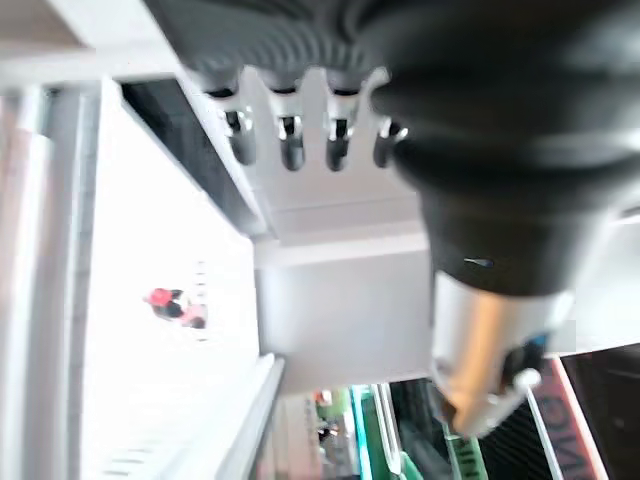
Which object lies further away from the lens, pixel x=536, y=326 or pixel x=448, y=152?
pixel x=536, y=326
How far is pixel x=556, y=296 from me, looking through this camera (centimetres)? Leave out the unit.
8.8
Can you tell how far pixel x=225, y=56 is from the camera (centimetres)? Leave out the unit.
7.7
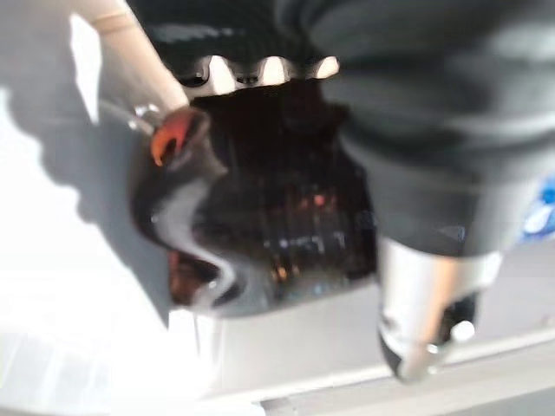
How far is pixel x=32, y=393 from me, looking through this camera (centimetres)? Leave out the unit.
8.4
Can you tell how far pixel x=104, y=220 is from the camera (centimetres)? Leave out the unit.
10.4
